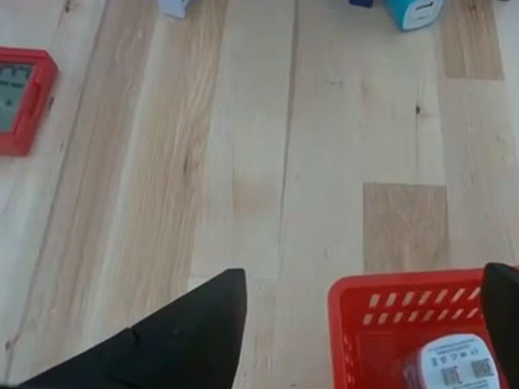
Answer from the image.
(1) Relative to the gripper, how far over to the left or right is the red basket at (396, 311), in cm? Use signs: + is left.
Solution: -2.0
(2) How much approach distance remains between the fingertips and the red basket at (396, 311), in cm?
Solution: 8.1
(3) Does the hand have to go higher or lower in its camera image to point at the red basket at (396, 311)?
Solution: down
